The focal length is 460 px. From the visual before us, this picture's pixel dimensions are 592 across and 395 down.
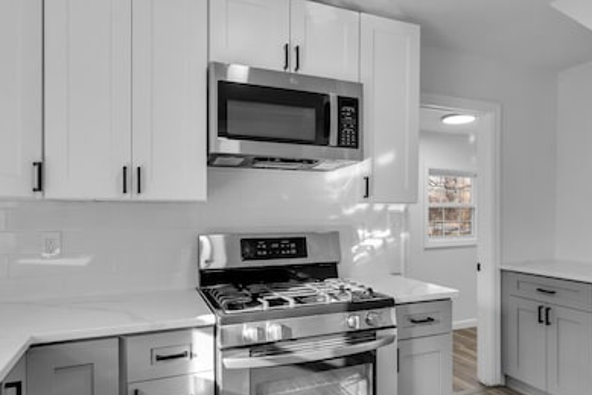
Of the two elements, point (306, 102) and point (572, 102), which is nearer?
point (306, 102)

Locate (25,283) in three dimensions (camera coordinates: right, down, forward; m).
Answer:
(-1.18, 0.38, 2.07)

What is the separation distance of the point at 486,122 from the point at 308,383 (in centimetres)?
240

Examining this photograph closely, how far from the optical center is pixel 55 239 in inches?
84.0

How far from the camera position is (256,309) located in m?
1.78

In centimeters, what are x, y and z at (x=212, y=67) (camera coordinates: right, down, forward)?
(-36, -57, 210)

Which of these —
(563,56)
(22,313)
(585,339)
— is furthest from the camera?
(563,56)

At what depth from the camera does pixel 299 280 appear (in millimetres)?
2428

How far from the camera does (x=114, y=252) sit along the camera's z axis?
2217mm

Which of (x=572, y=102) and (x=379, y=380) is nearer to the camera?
(x=379, y=380)

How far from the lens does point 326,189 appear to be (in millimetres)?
2633

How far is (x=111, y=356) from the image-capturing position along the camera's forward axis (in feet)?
5.38

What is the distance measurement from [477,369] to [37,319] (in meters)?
3.18

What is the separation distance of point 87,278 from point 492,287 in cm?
266

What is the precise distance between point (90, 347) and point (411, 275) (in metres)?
4.04

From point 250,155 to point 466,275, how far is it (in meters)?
3.96

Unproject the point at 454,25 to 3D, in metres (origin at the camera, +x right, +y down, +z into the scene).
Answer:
(0.95, -1.02, 2.73)

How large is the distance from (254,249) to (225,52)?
3.13 ft

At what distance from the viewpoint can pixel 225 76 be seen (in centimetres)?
210

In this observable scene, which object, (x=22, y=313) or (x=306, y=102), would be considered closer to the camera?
(x=22, y=313)

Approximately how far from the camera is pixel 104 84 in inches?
77.5

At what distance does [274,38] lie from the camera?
226 centimetres

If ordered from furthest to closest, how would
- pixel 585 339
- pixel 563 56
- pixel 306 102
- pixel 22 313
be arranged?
pixel 563 56, pixel 585 339, pixel 306 102, pixel 22 313
